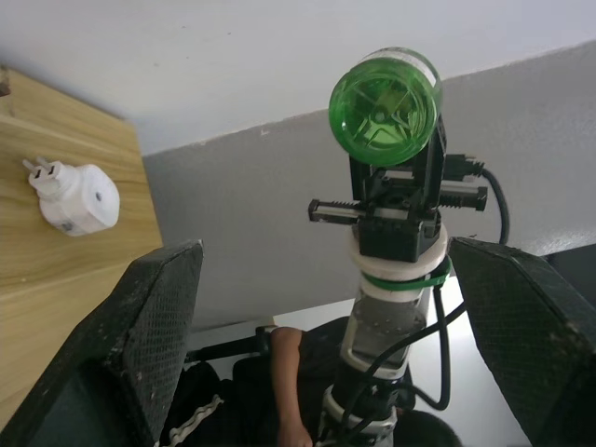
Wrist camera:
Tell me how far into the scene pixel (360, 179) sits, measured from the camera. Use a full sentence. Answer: Along the camera's viewing axis, pixel (360, 179) is 8.4 inches out.
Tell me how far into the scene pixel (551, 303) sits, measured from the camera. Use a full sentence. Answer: Along the camera's viewing axis, pixel (551, 303) is 2.6 inches out.
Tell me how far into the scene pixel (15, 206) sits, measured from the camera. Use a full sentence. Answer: Along the camera's viewing axis, pixel (15, 206) is 11.4 inches out.
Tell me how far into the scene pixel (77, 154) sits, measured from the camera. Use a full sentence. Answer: Along the camera's viewing axis, pixel (77, 154) is 15.2 inches out.
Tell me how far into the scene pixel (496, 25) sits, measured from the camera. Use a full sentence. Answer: Along the camera's viewing axis, pixel (496, 25) is 20.1 inches out.
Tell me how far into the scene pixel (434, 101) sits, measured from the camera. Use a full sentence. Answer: Along the camera's viewing axis, pixel (434, 101) is 5.6 inches out.
